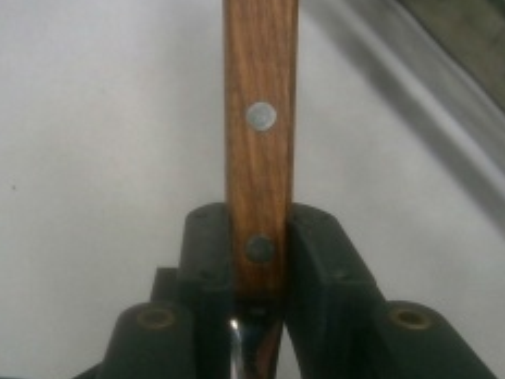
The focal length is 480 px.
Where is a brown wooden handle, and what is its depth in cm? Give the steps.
Pixel: (264, 83)
Edges: (227, 123), (292, 123)
Size in the image = 292 − 227 = 65 px
True size ≈ 1.1 cm
Depth = focal length × true size ÷ size in the image = 480 × 1.1 ÷ 65 = 8.1 cm
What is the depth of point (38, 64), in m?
0.157
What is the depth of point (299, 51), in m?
0.150
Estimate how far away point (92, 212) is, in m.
0.148
